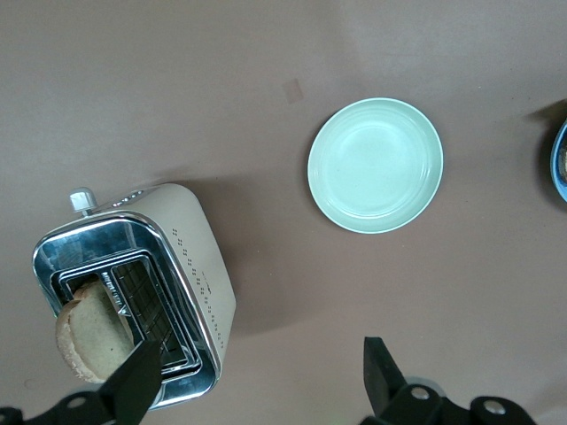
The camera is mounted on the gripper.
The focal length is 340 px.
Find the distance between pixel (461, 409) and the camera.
10cm
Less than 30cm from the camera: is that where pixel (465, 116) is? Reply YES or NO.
NO
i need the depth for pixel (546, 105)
51cm
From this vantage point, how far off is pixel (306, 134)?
51cm
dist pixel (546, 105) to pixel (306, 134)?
36cm
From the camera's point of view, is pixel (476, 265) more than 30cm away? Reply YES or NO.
YES
